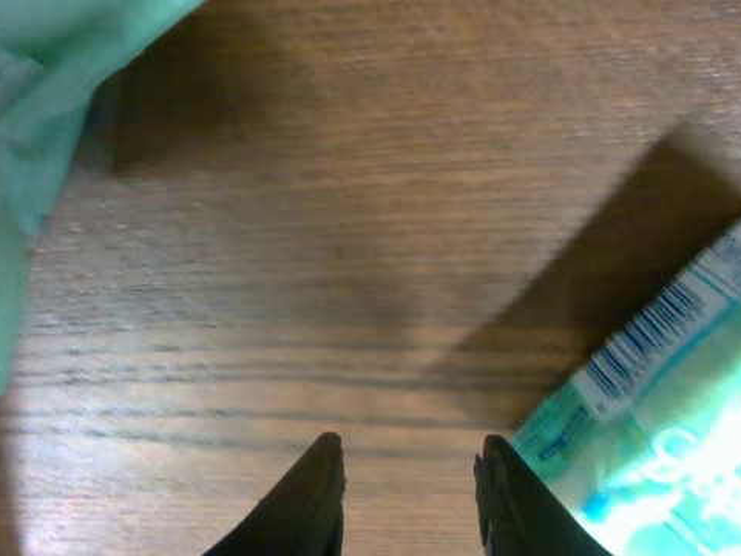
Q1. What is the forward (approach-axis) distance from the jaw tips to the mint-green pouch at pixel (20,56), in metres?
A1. 0.006 metres

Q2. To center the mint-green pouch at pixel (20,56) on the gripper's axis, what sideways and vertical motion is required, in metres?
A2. left by 0.056 metres / up by 0.070 metres

